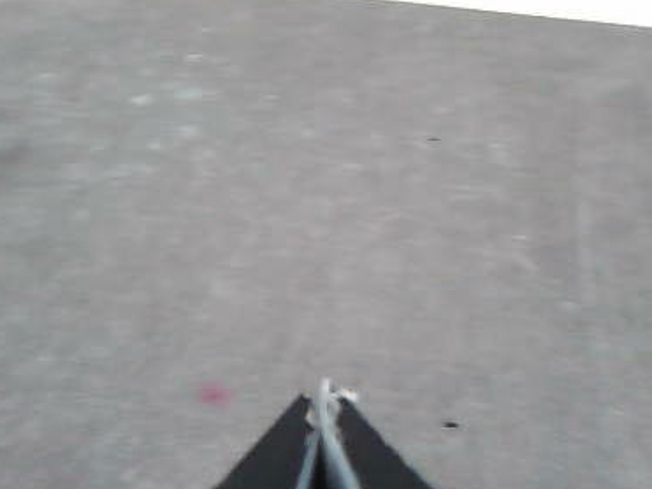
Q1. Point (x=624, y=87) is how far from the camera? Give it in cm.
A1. 60.1 centimeters.

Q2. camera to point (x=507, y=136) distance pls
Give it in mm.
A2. 511 millimeters.

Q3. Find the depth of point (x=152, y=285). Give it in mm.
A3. 346 millimeters.

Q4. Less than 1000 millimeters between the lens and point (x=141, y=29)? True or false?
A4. True.

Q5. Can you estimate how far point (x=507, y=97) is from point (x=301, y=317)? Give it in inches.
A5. 11.7 inches.

